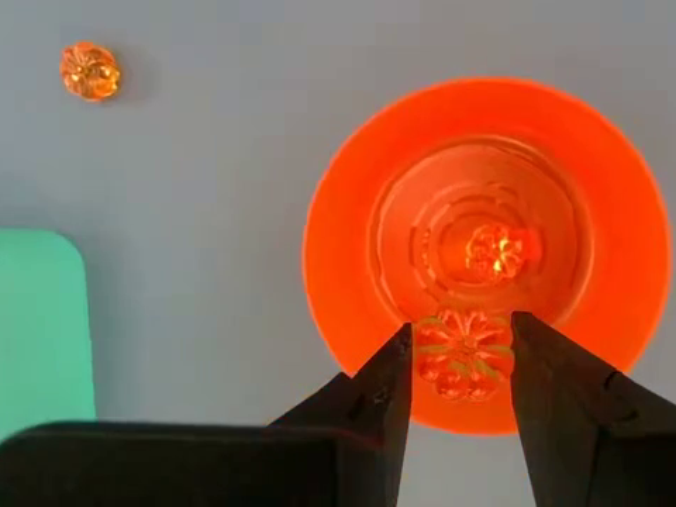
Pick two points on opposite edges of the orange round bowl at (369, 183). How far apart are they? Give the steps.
Physical span ≈ 11.4 cm
Edges: (324, 337), (644, 164)
Span in pixels = sqrt((644 - 324)^2 + (337 - 164)^2) = 364 px
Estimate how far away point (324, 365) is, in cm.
21.1
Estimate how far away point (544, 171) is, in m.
0.17
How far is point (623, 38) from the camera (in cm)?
17.3
